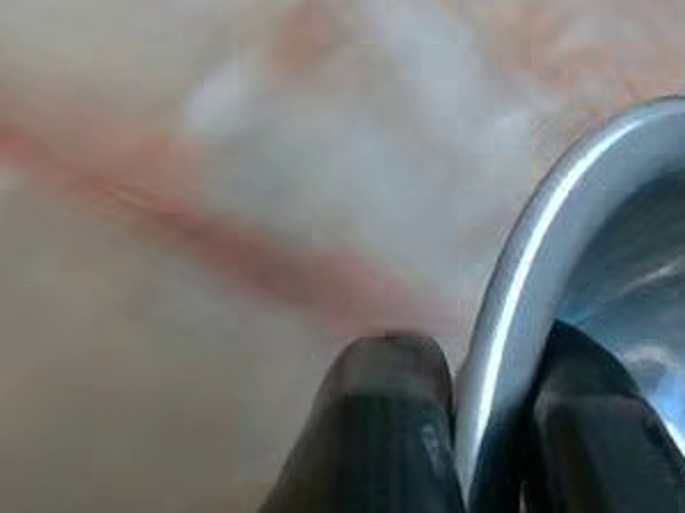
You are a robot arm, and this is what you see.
Which is at less depth: pixel column 321, row 60 or pixel column 500, row 280? pixel column 500, row 280
Which is at less depth: pixel column 583, row 466 or pixel column 227, row 411? pixel column 583, row 466
Straight-line distance, pixel column 227, row 411 to pixel column 443, row 99 (mm)? Just the number. 106
Please tell me whether pixel column 443, row 99 or pixel column 230, row 76 is farther from the camera. pixel column 443, row 99
What's the length of the vector from pixel column 500, row 280 to pixel column 583, row 466 (mm)? Just the number. 23
